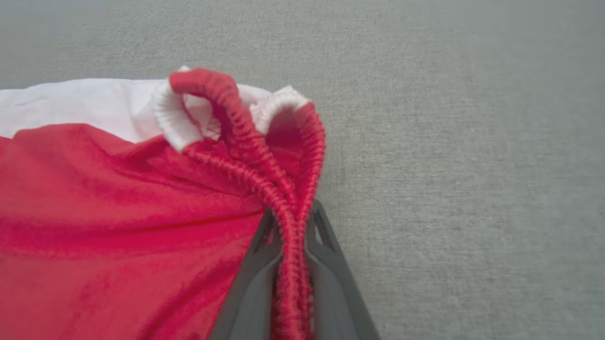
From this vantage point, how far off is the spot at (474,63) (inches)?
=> 6.2 inches
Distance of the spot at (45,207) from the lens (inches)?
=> 4.6 inches
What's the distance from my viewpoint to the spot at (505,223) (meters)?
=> 0.109 meters
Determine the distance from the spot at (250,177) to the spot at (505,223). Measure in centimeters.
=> 9.7 centimeters
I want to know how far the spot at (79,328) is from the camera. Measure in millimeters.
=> 94 millimeters
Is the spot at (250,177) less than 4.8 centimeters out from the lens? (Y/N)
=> N
